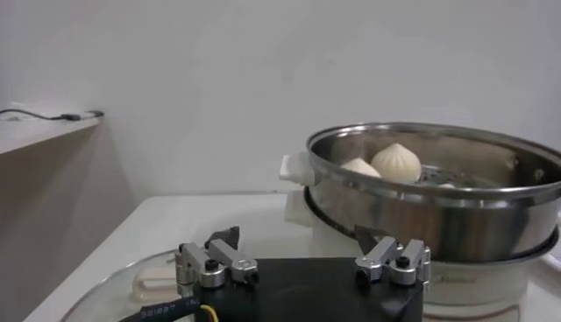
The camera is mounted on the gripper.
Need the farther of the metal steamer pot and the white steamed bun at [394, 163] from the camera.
Between the metal steamer pot and the white steamed bun at [394, 163], the greater distance from the camera belongs to the white steamed bun.
